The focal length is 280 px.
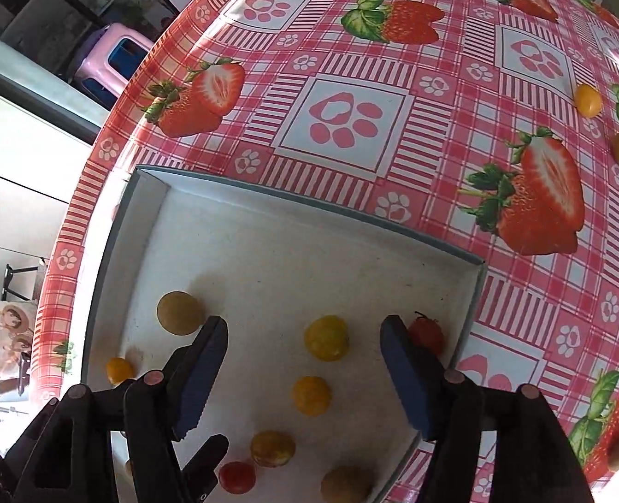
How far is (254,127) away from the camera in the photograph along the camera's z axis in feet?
0.597

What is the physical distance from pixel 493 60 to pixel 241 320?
25.0 cm

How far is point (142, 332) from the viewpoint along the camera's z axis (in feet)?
0.572

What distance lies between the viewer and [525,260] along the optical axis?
11.8 cm

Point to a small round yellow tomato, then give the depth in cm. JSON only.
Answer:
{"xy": [326, 338], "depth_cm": 12.2}

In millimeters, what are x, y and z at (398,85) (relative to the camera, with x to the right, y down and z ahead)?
(60, -109, 157)

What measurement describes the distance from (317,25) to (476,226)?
0.682 ft

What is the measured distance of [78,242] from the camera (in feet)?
0.563

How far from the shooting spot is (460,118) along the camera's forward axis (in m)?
0.141

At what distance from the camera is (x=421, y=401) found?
0.216 feet

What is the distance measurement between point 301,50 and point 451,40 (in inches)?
4.75

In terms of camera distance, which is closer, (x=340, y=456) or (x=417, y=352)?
(x=417, y=352)

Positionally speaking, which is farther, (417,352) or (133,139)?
(133,139)

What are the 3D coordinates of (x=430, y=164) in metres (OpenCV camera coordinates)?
(0.068, -0.048, 0.143)

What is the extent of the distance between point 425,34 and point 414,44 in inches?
0.69

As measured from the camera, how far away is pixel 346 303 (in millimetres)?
140

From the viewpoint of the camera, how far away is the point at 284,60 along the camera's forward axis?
189 millimetres

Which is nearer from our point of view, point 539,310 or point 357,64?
point 539,310
